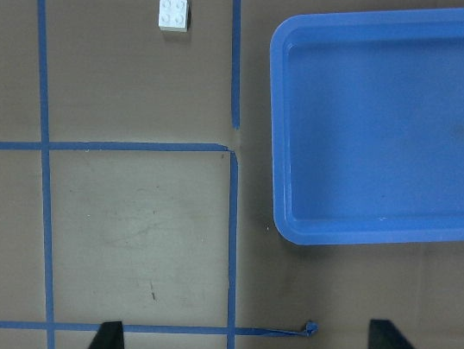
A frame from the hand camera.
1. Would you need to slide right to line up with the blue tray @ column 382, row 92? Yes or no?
yes
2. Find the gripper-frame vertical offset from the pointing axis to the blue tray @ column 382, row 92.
up: 12.9 cm
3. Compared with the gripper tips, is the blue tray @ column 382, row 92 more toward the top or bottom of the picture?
top
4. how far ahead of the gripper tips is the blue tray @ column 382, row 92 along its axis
33.7 cm
